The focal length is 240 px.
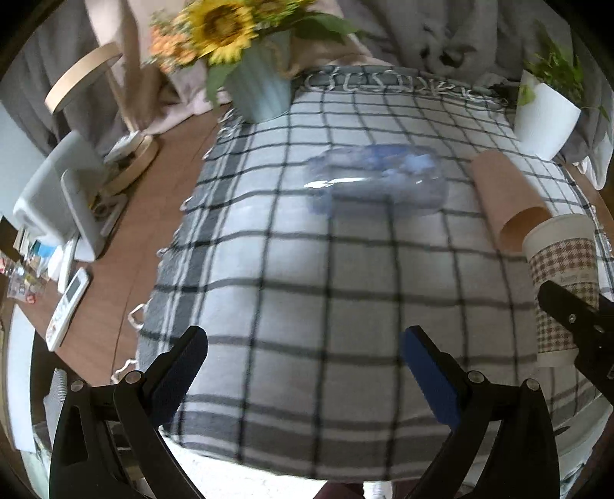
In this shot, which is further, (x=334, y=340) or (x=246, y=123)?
(x=246, y=123)

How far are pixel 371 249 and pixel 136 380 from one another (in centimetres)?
20.0

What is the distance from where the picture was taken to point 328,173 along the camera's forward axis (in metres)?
0.18

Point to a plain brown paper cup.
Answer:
(507,196)

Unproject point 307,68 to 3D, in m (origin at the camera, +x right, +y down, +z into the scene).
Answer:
(0.008, -0.406, 0.377)

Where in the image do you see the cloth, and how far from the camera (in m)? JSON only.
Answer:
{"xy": [307, 292], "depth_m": 0.200}

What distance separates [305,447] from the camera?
5.40 inches

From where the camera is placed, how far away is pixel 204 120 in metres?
0.44

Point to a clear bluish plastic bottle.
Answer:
(380, 180)

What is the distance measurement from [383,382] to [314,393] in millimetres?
53

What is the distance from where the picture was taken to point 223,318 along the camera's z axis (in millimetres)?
199

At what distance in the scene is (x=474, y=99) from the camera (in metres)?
0.33

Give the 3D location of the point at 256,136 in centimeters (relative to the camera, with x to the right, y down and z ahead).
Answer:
(-7.7, -19.9, 33.8)

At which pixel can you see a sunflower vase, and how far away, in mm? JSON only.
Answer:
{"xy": [261, 88], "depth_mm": 303}

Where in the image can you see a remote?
[67, 307]

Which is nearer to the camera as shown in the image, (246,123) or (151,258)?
(151,258)

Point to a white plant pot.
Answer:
(545, 115)

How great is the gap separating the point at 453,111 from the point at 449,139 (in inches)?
5.14

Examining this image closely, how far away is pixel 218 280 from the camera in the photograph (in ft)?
0.72

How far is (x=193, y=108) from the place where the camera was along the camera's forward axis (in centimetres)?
46.0

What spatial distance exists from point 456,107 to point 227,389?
591 mm

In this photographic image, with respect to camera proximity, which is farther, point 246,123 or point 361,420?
point 246,123

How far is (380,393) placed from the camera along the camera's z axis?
0.15 m
